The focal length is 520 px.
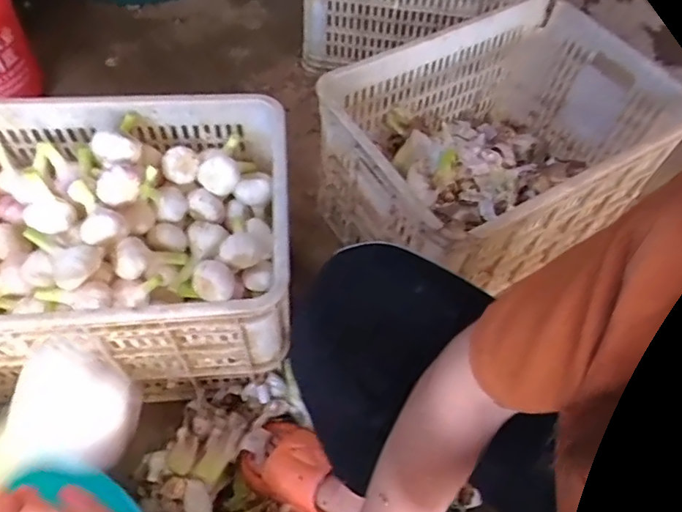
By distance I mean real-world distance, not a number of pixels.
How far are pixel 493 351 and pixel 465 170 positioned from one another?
0.596 m

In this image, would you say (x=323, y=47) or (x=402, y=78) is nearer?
(x=402, y=78)

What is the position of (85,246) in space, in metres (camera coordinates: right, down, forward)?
(-0.323, -0.012, 0.663)

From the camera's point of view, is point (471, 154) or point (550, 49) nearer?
point (471, 154)

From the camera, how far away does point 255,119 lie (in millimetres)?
768

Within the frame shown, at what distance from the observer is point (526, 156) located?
107.3 centimetres

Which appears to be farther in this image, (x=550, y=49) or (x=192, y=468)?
(x=550, y=49)

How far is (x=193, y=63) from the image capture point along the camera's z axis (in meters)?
1.276

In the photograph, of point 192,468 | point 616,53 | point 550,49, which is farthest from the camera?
point 550,49

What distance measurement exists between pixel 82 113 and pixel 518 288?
684 mm

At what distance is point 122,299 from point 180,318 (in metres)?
0.159

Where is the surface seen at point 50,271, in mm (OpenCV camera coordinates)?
(-371, 20, 669)

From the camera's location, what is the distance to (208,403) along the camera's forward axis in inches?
30.21

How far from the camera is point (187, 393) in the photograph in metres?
0.781

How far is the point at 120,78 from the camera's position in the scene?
124.5 centimetres

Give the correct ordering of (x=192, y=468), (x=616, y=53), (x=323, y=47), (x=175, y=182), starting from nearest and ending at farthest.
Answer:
1. (x=192, y=468)
2. (x=175, y=182)
3. (x=616, y=53)
4. (x=323, y=47)

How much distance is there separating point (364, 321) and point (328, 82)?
1.525 feet

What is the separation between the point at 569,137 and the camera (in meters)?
1.060

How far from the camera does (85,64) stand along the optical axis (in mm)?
1206

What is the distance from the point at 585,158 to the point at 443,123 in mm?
286

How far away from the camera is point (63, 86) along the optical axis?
47.83 inches

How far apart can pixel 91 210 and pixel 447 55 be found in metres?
0.620

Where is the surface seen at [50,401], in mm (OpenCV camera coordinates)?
(-145, 72, 261)
